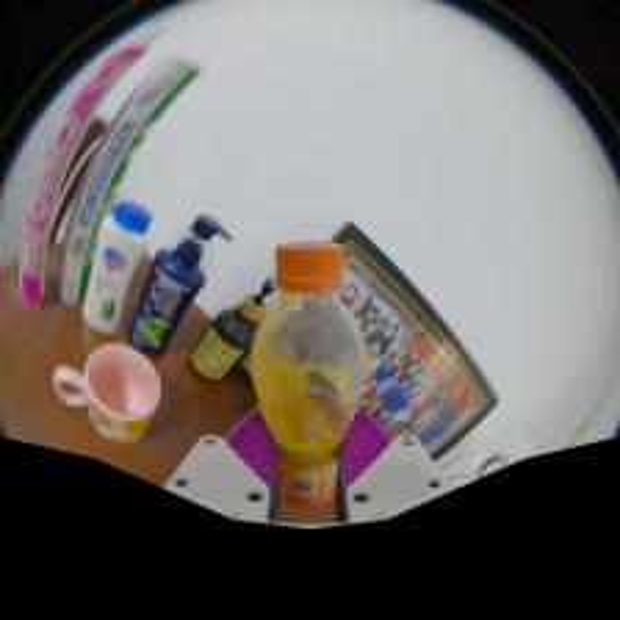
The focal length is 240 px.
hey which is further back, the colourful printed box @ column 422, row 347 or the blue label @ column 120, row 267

It would be the colourful printed box.

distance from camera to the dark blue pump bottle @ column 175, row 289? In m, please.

It's roughly 0.274 metres from the lens.

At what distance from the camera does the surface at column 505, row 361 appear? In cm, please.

It's about 51.0 centimetres away.

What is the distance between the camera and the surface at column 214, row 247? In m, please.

It's about 0.477 metres away.

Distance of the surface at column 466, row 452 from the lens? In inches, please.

Somewhere near 23.3 inches.

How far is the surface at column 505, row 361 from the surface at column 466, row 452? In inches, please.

About 14.2 inches, straight-line.

